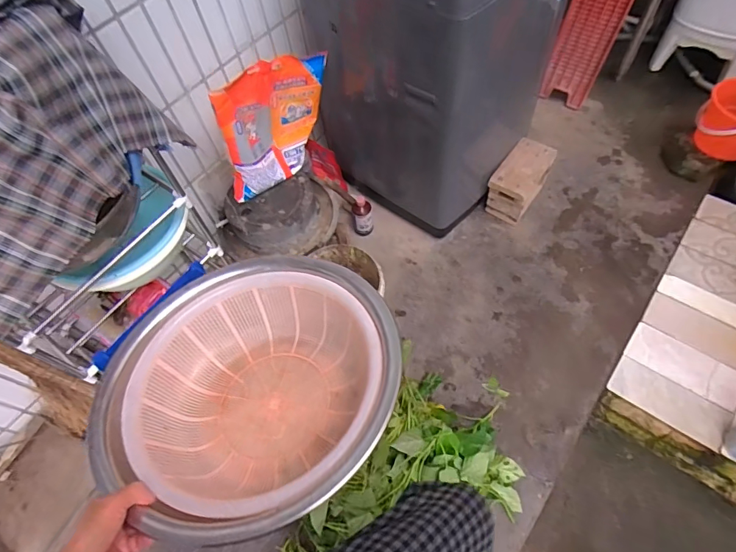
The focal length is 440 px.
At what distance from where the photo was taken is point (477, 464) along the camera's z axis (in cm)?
110.3

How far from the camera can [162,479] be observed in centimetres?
49.5

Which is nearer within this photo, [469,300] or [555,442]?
[555,442]

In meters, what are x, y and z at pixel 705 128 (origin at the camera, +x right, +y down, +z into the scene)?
(1.075, -0.469, 1.419)

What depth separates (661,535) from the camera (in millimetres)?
1213

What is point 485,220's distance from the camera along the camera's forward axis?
1.533 meters

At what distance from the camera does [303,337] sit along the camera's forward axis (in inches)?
27.01

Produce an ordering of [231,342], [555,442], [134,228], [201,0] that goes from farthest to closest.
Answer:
[555,442], [201,0], [134,228], [231,342]

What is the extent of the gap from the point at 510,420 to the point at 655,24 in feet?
5.068

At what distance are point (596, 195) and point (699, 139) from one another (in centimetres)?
34.0

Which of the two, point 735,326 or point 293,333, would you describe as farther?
point 735,326

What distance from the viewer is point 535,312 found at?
1.361 m

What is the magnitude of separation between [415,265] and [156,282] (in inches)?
31.04

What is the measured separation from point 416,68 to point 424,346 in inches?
30.34

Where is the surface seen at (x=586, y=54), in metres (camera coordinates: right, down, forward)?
(0.781, -0.794, 1.585)

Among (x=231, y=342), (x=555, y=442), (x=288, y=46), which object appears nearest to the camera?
(x=231, y=342)

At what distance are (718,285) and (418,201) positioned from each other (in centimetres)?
91.3

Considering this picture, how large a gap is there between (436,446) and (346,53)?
103.3 cm

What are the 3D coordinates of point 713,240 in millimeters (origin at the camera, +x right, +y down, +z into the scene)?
(1067, -108, 1378)

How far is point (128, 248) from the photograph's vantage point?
893mm

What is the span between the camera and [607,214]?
4.835ft

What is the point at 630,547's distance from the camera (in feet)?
3.975
